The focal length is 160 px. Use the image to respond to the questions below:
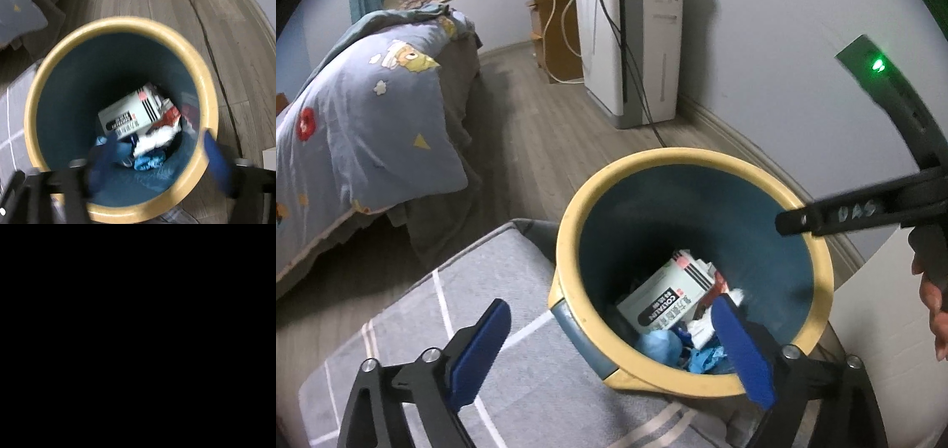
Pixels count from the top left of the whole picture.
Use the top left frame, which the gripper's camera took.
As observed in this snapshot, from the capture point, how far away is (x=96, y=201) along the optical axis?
17.0 cm

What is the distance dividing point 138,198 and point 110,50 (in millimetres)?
215

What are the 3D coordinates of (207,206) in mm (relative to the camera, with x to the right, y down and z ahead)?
(173, 262, 342)

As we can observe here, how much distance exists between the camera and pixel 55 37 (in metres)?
0.558

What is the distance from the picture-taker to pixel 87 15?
0.567 m

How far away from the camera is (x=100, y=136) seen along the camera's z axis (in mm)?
346

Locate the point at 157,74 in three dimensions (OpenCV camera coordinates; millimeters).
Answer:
(35, -67, 279)

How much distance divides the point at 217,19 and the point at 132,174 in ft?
1.793

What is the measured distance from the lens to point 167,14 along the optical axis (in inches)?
18.85

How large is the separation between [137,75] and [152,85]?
1.49 inches

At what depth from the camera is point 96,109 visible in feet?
1.179

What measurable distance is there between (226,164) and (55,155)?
230mm

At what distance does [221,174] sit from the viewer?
0.076 meters

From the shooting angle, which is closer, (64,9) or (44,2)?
(44,2)

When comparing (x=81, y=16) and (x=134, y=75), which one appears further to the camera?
(x=81, y=16)

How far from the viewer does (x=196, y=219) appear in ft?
1.117

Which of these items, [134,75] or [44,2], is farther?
[44,2]
